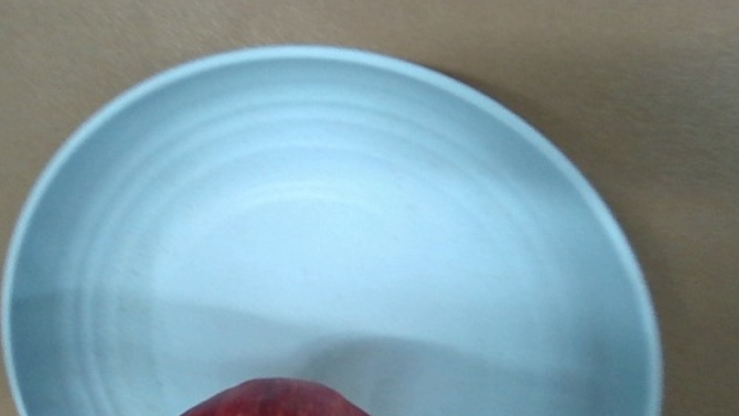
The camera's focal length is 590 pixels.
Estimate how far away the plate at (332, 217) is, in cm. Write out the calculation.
Actual span: about 18.7 cm
Edges: (9, 247), (659, 341)
Span in pixels = sqrt((659 - 9)^2 + (341 - 247)^2) = 657 px
Depth = focal length * actual span / span in pixels = 590 * 18.7 / 657 = 16.8 cm
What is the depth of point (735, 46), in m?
0.15
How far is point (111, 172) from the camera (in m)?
0.18
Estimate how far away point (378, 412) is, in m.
0.20
